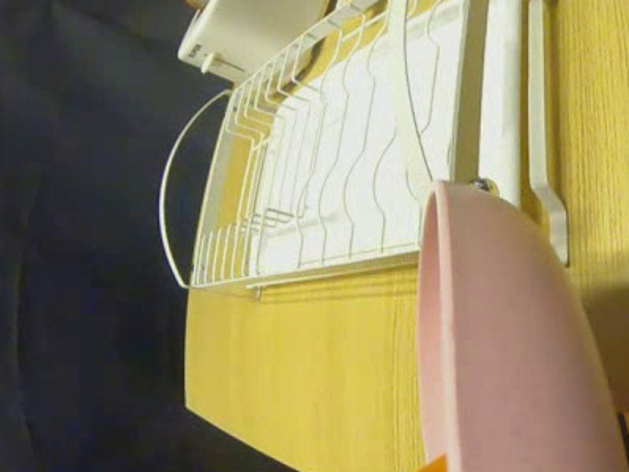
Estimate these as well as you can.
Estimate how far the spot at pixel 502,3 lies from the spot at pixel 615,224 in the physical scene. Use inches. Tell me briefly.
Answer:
Estimated: 8.9 inches.
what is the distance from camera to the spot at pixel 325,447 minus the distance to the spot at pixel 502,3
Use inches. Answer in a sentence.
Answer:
My estimate is 2.9 inches.
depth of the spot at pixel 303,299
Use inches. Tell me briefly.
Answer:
19.0 inches or so.
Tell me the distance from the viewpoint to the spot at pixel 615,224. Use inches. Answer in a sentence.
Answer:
I'd say 9.0 inches.
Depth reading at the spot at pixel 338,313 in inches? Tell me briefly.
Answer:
Estimated at 16.7 inches.
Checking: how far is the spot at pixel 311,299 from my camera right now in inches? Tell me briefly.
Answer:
About 18.4 inches.
